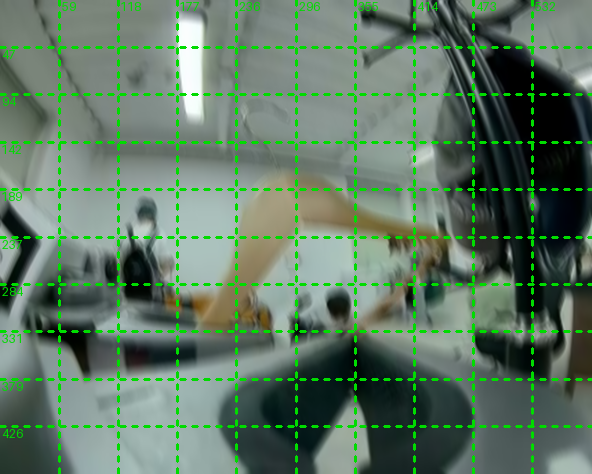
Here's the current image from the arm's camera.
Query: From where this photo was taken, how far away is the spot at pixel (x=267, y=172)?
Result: 3.37 m.
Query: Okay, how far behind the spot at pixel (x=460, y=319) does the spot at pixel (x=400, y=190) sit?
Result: 1.83 m.
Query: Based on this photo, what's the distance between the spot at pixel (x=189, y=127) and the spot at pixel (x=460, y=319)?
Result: 4.80 m.
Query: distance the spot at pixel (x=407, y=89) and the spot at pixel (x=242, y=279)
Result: 2.80 m.
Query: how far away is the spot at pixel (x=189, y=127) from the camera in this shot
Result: 2.77 m.
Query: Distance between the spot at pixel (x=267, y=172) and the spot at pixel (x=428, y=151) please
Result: 2.59 m.
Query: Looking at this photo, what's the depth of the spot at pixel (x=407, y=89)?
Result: 1.88 m.
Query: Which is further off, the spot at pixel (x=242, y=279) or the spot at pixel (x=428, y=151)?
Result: The spot at pixel (x=428, y=151).
